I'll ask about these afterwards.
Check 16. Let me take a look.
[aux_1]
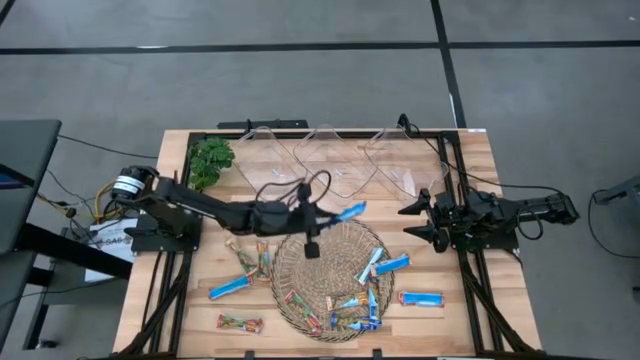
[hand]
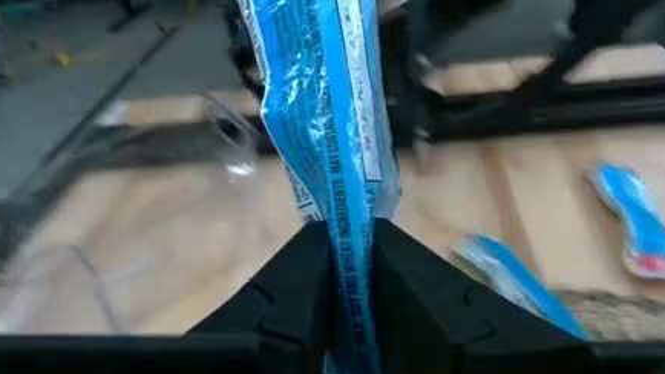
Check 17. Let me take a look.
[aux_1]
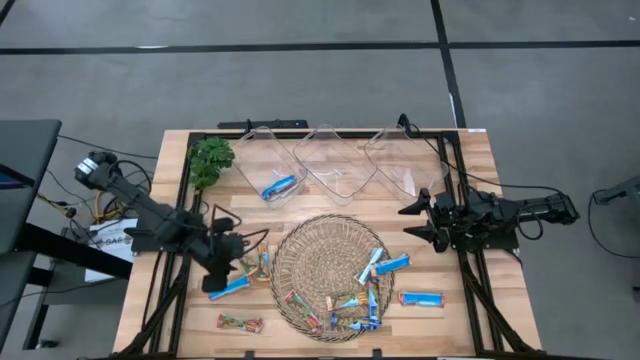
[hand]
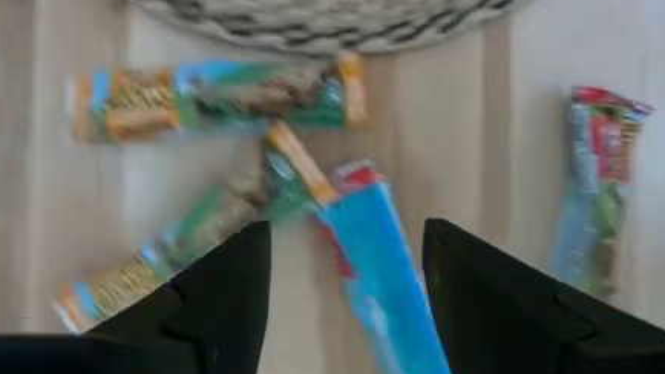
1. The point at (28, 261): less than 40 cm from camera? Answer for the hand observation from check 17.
yes
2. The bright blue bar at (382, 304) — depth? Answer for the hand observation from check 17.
24.3 cm
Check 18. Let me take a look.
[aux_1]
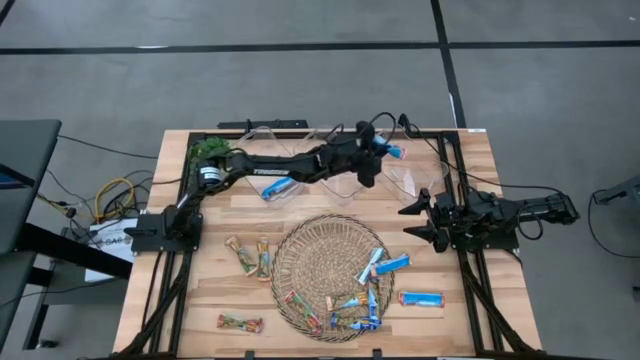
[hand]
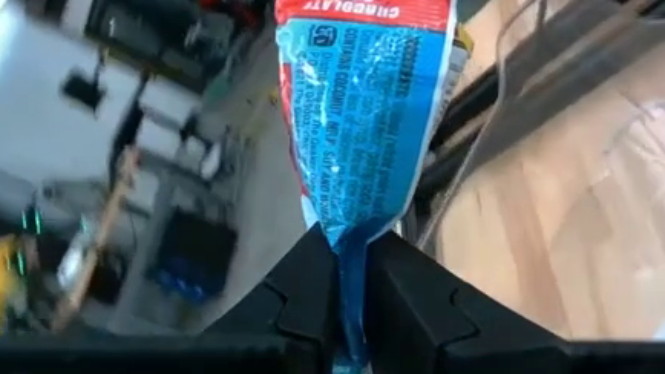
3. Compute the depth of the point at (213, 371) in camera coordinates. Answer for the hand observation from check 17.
6.4 cm
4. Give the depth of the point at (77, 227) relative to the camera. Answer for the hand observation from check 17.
23.0 cm
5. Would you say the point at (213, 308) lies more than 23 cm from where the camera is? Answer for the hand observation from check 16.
yes
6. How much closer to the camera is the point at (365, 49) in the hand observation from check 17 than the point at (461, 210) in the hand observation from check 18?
16.6 cm
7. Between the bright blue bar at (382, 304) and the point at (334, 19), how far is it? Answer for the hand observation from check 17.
14.0 cm
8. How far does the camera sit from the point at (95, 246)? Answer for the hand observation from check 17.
23.2 cm
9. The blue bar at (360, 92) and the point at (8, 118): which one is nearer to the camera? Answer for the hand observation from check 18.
the blue bar at (360, 92)
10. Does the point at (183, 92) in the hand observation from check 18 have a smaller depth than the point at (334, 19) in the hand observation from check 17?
no
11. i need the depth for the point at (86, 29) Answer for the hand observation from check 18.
437.8 cm
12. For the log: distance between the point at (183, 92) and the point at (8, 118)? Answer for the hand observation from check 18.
154.2 cm
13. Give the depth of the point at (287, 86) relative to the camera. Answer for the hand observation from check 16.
10.1 cm
